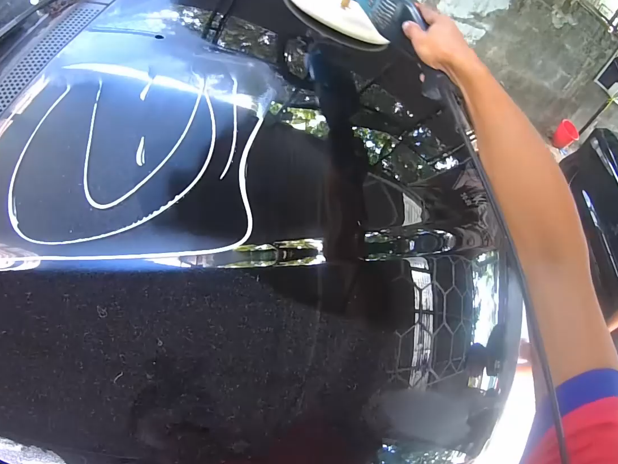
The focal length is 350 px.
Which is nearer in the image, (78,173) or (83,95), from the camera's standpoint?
(78,173)

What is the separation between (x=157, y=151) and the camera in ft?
1.047

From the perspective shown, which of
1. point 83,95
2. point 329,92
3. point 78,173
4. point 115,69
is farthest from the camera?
point 329,92

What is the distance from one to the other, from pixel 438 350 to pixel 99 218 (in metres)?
0.800

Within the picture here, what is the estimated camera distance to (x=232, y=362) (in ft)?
0.860

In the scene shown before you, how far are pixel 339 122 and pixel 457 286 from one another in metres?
0.553

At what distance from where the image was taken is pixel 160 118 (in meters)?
0.337

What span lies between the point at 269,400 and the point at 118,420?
0.123 metres

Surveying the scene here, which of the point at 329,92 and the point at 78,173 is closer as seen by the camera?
the point at 78,173

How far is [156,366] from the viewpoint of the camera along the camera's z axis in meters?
0.236

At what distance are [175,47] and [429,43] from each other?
1.089 ft

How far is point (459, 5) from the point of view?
191.0cm

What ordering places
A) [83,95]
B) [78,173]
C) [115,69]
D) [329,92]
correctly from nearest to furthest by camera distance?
[78,173]
[83,95]
[115,69]
[329,92]

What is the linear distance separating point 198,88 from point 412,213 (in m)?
1.316

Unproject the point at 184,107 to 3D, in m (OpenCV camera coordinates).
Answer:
(-0.140, -0.138, 0.355)

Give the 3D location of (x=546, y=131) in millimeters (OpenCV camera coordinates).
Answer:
(2374, -917, 2741)

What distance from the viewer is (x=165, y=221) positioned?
298 mm

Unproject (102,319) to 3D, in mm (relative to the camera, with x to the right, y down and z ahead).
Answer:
(-159, 72, 231)

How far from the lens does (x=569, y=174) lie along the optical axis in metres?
1.502

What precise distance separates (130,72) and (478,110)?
398 millimetres

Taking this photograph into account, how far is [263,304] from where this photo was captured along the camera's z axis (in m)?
0.293

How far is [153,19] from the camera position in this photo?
0.407 meters
